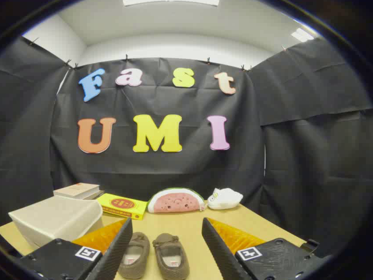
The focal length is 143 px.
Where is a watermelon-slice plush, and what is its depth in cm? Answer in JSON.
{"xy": [176, 200], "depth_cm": 68.5}
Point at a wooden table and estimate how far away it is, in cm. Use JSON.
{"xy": [194, 224], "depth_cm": 55.9}
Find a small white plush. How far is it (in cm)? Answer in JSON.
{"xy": [224, 199], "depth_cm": 67.6}
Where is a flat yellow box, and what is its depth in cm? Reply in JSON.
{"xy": [121, 205], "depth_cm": 63.7}
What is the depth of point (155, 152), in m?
1.03
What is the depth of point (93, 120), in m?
1.00
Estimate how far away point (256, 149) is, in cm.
101.9
